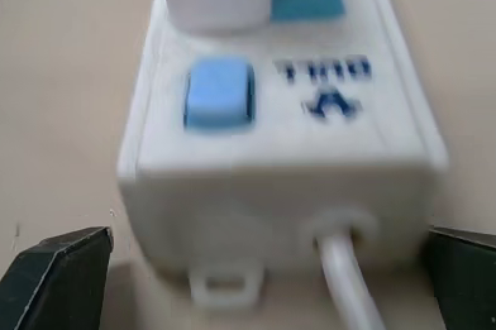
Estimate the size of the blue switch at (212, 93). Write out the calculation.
Actual span: about 1.2 cm
Opposite edges: (187, 93), (253, 93)
Span in pixels = 253 - 187 = 66 px
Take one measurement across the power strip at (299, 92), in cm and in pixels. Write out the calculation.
Actual span: about 5.9 cm
Opposite edges: (119, 160), (407, 52)
Span in pixels = sqrt((407 - 119)^2 + (160 - 52)^2) = 308 px
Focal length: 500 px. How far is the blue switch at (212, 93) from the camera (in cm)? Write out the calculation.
Distance = focal length * actual span / span in pixels = 500 * 1.2 / 66 = 9.1 cm
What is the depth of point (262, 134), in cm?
8.4
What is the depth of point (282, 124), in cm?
8.5
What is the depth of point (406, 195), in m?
0.08
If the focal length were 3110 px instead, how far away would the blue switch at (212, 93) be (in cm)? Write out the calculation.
Distance = focal length * actual span / span in pixels = 3110 * 1.2 / 66 = 56.5 cm
